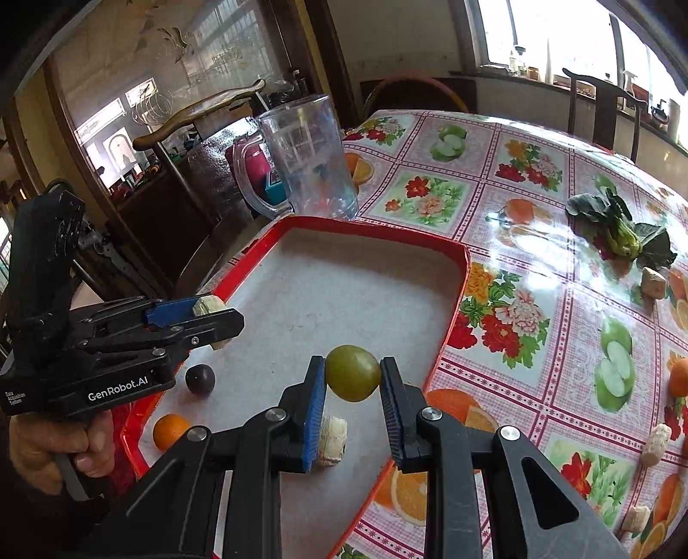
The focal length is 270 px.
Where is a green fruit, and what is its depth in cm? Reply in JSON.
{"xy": [353, 373], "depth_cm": 10.9}
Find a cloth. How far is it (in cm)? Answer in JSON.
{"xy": [538, 185], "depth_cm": 25.5}
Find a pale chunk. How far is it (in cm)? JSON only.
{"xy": [333, 439], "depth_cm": 13.2}
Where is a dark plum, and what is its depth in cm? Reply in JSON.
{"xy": [200, 379], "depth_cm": 18.4}
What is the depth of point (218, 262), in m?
0.333
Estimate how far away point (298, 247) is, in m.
0.284
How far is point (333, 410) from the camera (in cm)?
16.9
